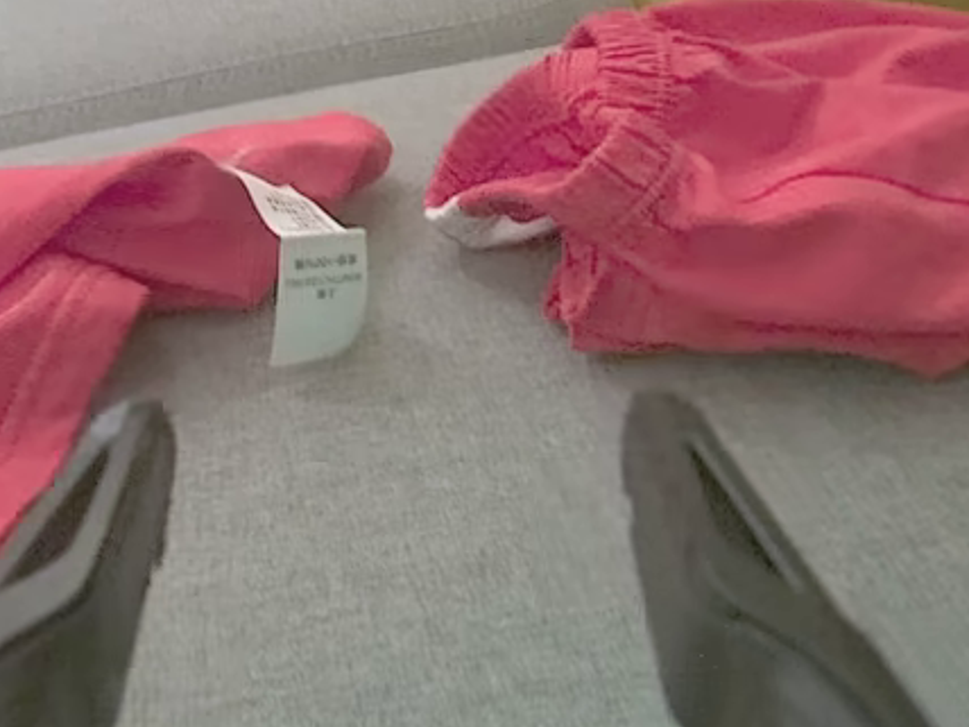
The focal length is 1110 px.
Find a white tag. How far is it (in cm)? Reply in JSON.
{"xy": [324, 254], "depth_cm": 27.0}
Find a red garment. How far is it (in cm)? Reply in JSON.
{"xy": [838, 175], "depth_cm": 24.7}
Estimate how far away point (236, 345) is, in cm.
29.3
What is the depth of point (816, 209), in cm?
23.4
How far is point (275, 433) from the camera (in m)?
0.265
